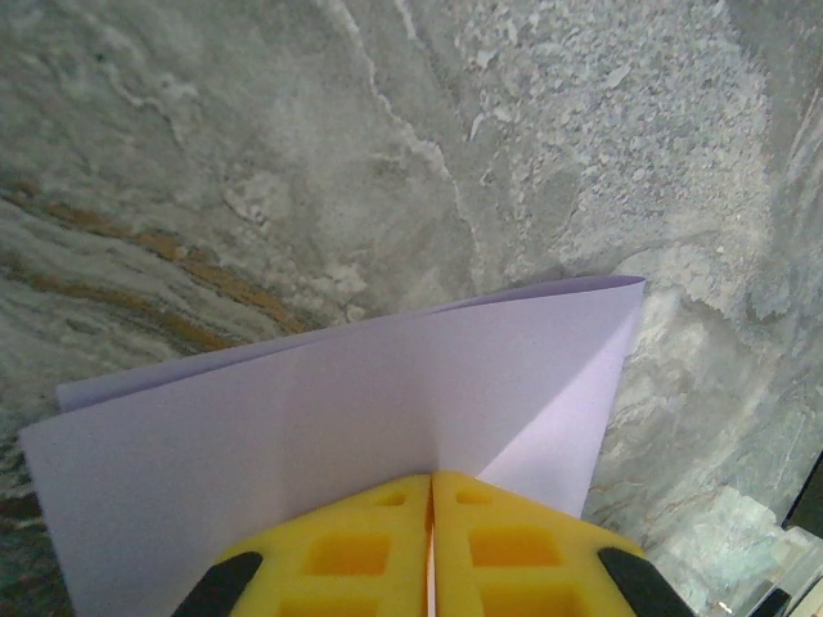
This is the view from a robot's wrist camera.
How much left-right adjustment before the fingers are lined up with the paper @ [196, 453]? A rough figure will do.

3 cm to the left

